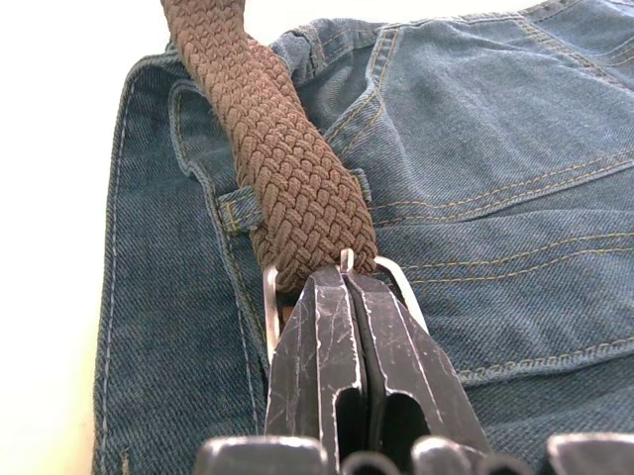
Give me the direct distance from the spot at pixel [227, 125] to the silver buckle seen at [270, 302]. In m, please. 0.057 m
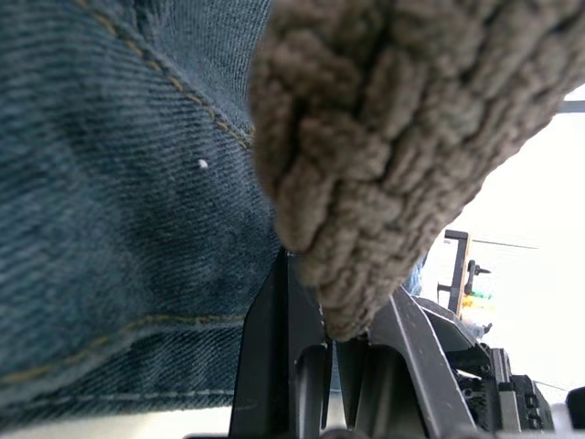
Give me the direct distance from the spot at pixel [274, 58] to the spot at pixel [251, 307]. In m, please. 0.044 m
